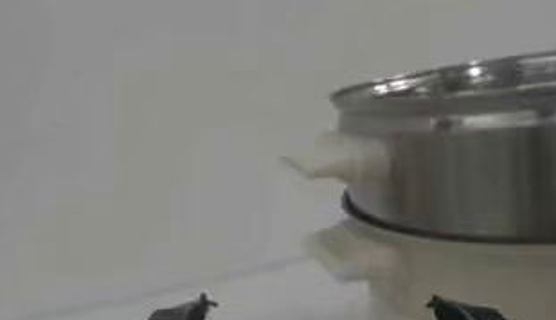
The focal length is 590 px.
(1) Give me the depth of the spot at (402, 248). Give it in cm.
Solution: Depth: 30.6 centimeters.
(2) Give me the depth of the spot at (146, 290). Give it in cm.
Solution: Depth: 71.0 centimeters.
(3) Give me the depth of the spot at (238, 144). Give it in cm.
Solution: Depth: 69.6 centimeters.
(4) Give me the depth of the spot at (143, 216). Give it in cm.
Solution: Depth: 69.2 centimeters.
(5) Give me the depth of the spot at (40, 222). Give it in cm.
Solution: Depth: 67.3 centimeters.
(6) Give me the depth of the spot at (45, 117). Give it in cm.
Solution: Depth: 65.2 centimeters.
